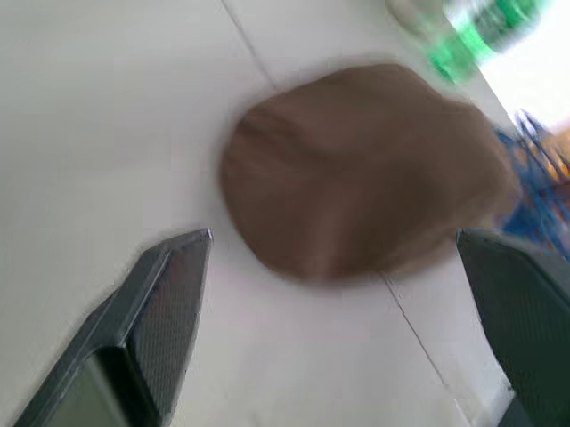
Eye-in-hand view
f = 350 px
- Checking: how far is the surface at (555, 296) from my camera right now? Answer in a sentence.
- The surface at (555, 296) appears at a camera distance of 6.5 centimetres.
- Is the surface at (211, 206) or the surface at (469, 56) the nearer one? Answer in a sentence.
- Comparing the surface at (211, 206) with the surface at (469, 56), the nearer to the camera is the surface at (211, 206).
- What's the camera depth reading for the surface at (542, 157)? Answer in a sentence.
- Measured from the camera, the surface at (542, 157) is 46.9 centimetres away.
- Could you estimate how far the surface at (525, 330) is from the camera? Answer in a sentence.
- As far as I can tell, the surface at (525, 330) is 7.1 centimetres from the camera.
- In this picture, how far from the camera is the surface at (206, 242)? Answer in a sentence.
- The distance from the camera to the surface at (206, 242) is 9.6 centimetres.
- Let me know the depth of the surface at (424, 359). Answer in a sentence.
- The camera is separated from the surface at (424, 359) by 31.4 centimetres.
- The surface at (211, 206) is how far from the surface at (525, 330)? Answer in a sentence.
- Measured in 3D, the distance from the surface at (525, 330) to the surface at (211, 206) is 22.1 centimetres.
